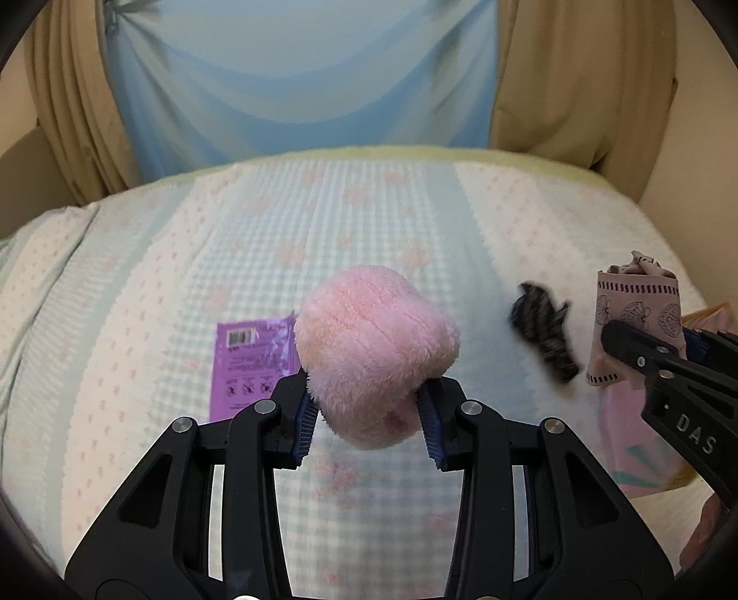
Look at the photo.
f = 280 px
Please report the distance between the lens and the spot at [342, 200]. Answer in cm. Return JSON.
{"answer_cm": 42.2}
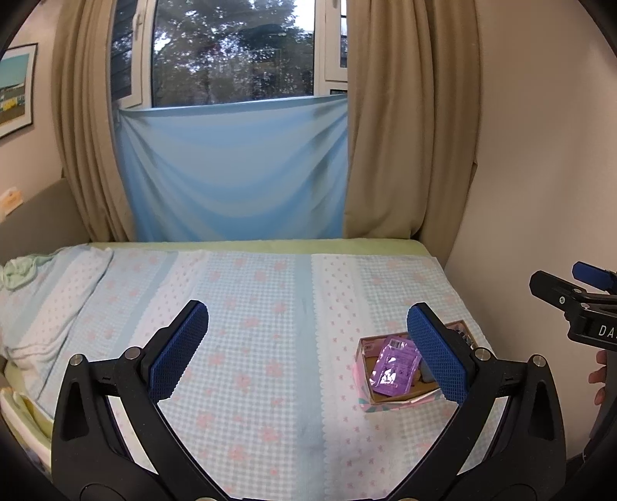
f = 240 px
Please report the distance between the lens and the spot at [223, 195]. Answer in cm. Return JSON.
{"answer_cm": 109.3}
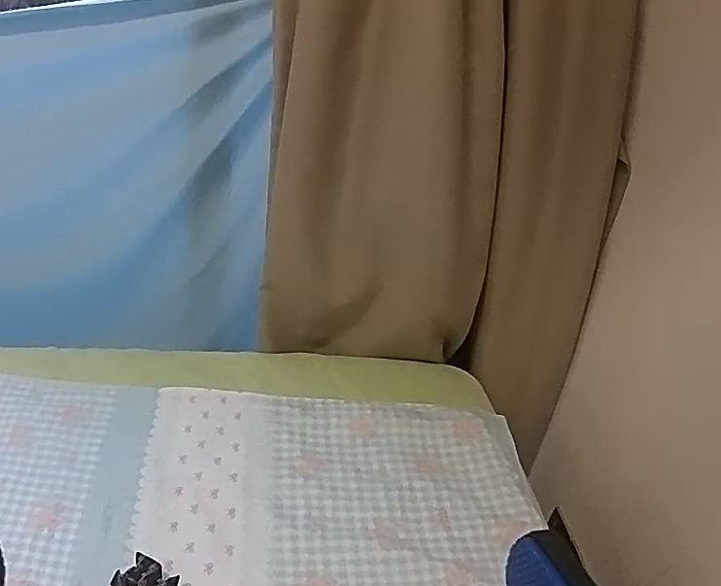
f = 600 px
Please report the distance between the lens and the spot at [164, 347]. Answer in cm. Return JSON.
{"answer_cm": 118.6}
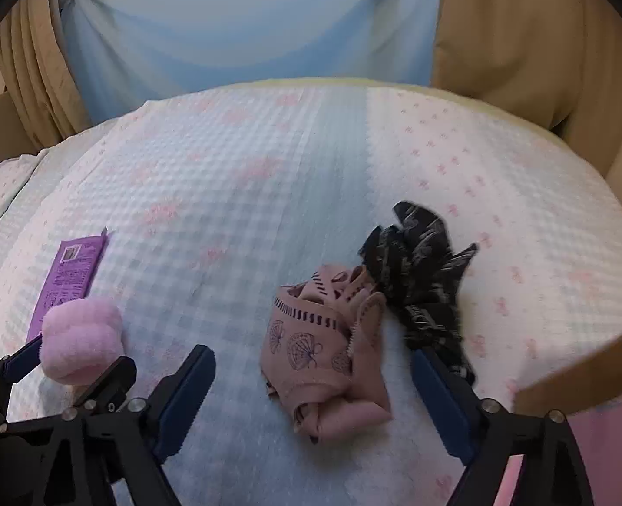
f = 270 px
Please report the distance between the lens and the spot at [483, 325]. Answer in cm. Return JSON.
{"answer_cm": 14.2}
